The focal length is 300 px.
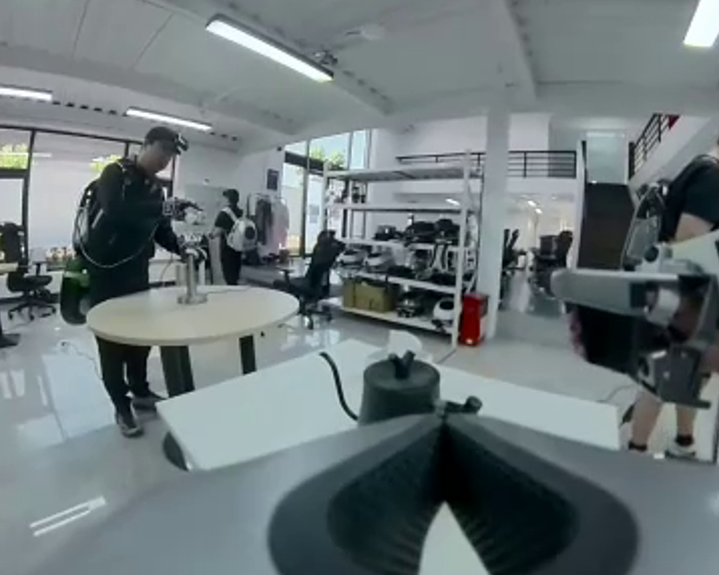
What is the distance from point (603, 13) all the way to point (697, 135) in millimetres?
2258

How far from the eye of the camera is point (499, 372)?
233.1cm

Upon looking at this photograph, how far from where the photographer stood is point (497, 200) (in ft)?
9.551

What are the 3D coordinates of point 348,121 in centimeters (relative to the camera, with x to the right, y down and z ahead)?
(-23.7, -235.4, 403.6)

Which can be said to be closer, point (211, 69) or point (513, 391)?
point (513, 391)

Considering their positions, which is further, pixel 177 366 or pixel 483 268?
pixel 483 268

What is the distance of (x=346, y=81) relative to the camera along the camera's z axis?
297.9cm

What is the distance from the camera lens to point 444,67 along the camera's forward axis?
8.253 ft

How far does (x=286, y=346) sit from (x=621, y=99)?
4.138 metres

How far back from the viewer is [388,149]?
515.1 centimetres

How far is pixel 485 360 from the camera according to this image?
2574mm

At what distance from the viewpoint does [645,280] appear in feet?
0.534

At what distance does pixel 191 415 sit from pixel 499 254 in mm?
3078

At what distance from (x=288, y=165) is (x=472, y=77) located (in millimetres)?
3821

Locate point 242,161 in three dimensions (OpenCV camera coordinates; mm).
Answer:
(-2310, -2326, 5545)

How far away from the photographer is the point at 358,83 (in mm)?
3091

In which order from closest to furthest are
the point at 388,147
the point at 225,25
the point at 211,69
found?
the point at 225,25, the point at 211,69, the point at 388,147
